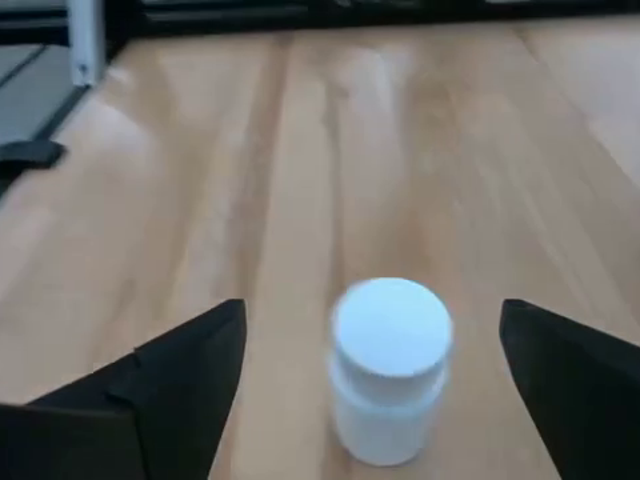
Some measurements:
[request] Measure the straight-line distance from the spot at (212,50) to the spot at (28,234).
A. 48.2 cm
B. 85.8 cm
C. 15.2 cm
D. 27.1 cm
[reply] D. 27.1 cm
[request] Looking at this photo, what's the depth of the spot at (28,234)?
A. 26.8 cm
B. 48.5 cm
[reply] A. 26.8 cm
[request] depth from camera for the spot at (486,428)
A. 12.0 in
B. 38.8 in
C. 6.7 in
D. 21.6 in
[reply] C. 6.7 in
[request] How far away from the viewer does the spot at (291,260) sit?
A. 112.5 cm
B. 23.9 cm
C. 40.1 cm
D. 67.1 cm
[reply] B. 23.9 cm
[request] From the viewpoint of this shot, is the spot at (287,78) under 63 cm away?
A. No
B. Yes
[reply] B. Yes
